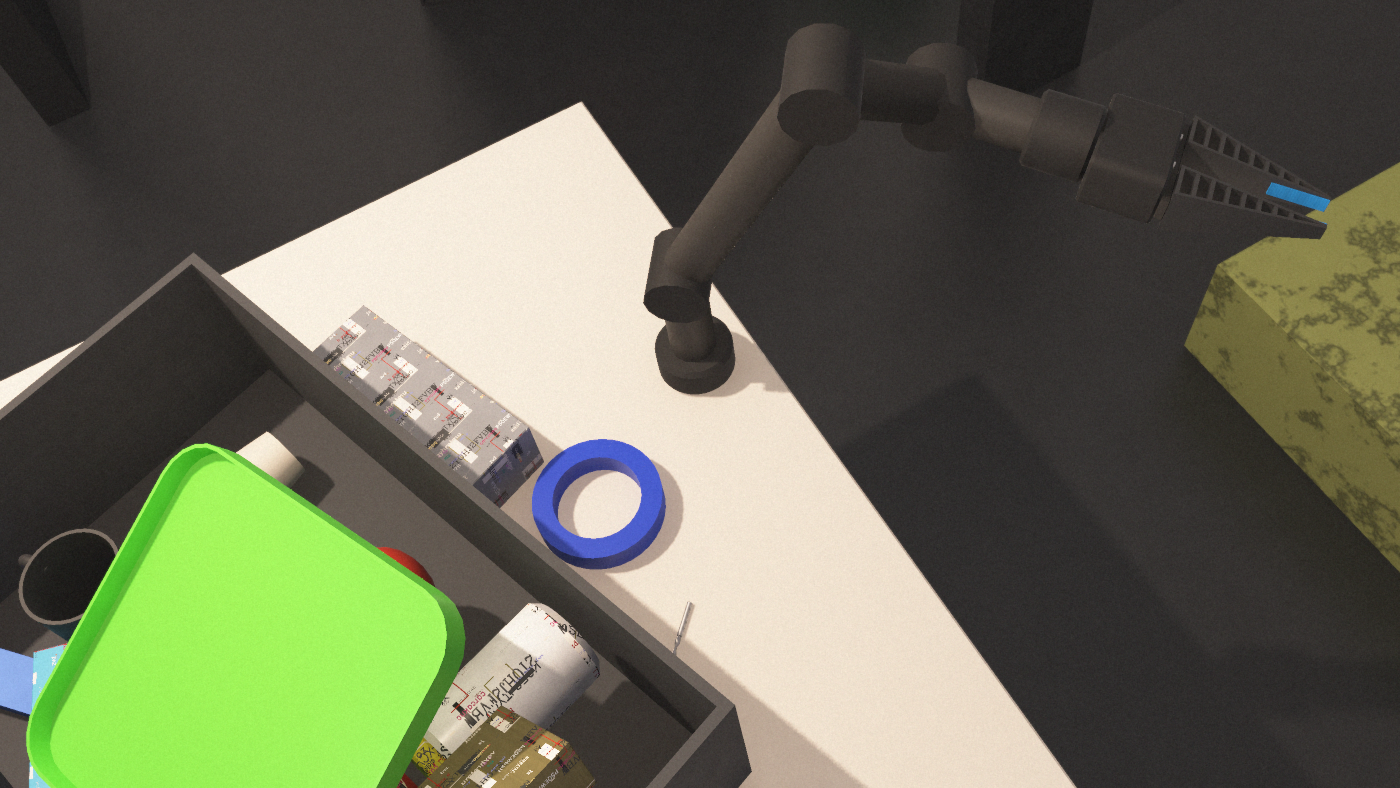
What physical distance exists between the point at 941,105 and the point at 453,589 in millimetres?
553

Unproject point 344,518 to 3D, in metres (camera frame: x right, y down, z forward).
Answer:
(-0.311, 0.109, 1.118)

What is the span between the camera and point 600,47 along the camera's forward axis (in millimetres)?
2622

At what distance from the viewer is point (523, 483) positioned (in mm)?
1120

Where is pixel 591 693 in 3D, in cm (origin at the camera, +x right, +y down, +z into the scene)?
(-8.6, 23.8, 101.5)

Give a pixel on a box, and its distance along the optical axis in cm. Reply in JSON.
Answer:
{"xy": [434, 405], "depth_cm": 109.4}

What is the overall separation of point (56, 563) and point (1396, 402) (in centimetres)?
167.4

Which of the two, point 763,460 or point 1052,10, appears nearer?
point 763,460

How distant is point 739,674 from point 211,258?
1785 millimetres

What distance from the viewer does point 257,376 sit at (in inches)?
47.26

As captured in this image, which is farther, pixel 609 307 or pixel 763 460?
pixel 609 307

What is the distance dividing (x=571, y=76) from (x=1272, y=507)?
5.033 ft

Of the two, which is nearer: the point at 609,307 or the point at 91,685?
the point at 91,685

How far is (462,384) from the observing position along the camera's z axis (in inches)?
43.41

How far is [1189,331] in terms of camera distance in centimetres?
214.4

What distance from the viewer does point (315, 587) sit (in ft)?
2.797

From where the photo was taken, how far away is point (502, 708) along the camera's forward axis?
0.866 m

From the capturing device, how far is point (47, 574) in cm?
102.0
